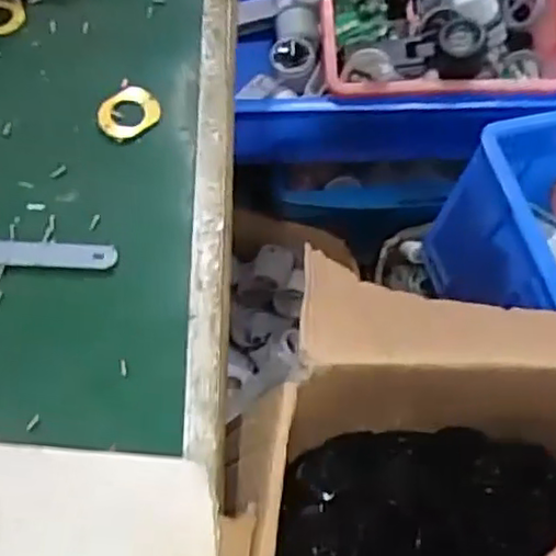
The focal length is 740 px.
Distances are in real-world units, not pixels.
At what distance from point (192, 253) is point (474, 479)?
31.0 centimetres

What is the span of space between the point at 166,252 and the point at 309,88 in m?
0.581

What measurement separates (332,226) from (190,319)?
0.580 meters

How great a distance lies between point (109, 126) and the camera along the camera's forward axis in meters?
0.472

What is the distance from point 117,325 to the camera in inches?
16.29

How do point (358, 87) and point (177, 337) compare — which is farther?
point (358, 87)

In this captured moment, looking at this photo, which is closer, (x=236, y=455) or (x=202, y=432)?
(x=202, y=432)

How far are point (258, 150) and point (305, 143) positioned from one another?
0.058m

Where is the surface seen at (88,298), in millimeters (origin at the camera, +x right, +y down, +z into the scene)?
(-108, 12, 419)

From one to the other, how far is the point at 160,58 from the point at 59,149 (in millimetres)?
95

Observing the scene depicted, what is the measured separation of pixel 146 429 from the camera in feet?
1.263

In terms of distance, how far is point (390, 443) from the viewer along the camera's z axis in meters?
0.609

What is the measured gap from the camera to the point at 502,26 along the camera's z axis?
2.935 feet

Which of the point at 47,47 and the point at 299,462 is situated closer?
the point at 47,47

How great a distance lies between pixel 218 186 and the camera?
0.466 m

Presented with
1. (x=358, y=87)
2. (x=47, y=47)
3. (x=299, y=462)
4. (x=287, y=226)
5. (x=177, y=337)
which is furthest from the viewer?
(x=287, y=226)

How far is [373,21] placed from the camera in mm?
924

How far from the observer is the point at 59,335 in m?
0.408

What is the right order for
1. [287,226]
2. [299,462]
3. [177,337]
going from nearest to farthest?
[177,337] → [299,462] → [287,226]

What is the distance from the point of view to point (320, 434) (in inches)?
24.03

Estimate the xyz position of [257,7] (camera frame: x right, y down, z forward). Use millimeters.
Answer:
(-29, -368, 1012)

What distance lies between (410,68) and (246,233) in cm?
32.9

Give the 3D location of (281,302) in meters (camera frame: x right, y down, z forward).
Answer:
(0.005, 0.035, 1.067)
